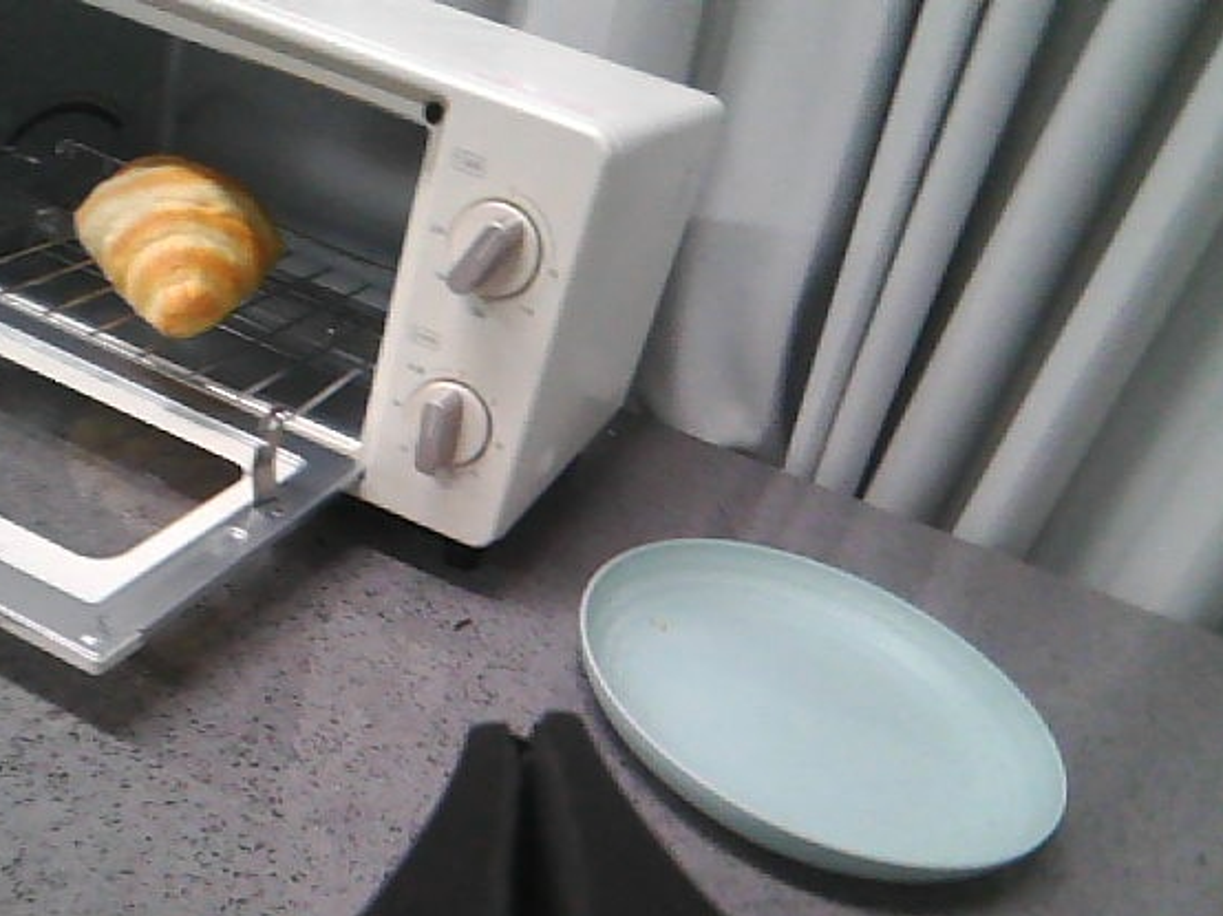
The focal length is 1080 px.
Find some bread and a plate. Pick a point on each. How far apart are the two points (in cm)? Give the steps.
Bread: pixel (177, 232), depth: about 44.8 cm
Plate: pixel (804, 705), depth: about 45.6 cm
Offset in the image plane: about 32.7 cm
Depth offset = 45.6 - 44.8 = 0.8 cm
Total distance = sqrt(offset in the image plane^2 + depth offset^2) = sqrt(32.7^2 + 0.8^2) = 32.7 cm
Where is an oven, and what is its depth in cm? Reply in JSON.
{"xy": [49, 464], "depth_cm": 47.2}
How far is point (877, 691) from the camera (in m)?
0.48
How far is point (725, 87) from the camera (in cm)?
64.8
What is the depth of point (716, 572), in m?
0.52
